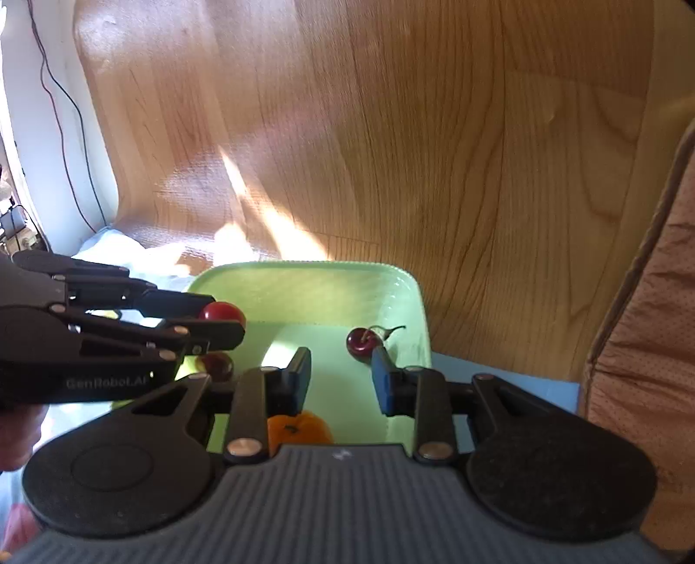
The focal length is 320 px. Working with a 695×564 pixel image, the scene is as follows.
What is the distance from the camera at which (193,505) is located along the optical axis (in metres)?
0.039

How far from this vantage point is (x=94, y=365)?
0.278ft

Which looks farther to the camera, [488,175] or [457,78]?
[488,175]

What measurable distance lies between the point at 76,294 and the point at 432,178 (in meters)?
0.235

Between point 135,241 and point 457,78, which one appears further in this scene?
point 135,241

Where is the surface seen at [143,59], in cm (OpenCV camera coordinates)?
(-23.2, -25.9, 26.5)

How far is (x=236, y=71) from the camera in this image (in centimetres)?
22.0

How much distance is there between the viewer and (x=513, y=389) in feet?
0.248

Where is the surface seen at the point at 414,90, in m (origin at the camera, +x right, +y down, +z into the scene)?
(0.045, -0.113, 0.169)

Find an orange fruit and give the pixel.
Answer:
(304, 427)

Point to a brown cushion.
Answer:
[652,304]

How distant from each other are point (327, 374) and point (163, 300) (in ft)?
0.402

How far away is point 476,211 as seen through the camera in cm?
20.6

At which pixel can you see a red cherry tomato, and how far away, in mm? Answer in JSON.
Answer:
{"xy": [223, 313], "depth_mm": 182}

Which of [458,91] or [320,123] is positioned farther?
[320,123]

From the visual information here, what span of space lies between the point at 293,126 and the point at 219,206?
0.530ft

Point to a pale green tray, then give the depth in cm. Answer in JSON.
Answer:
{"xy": [304, 267], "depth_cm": 25.5}

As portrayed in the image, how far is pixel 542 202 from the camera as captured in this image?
17.6cm

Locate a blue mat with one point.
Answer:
(500,373)

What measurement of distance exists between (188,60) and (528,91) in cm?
29.6

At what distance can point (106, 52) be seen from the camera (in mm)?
277

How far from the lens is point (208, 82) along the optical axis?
0.803 feet

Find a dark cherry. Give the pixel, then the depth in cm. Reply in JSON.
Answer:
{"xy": [361, 341], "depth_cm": 21.6}
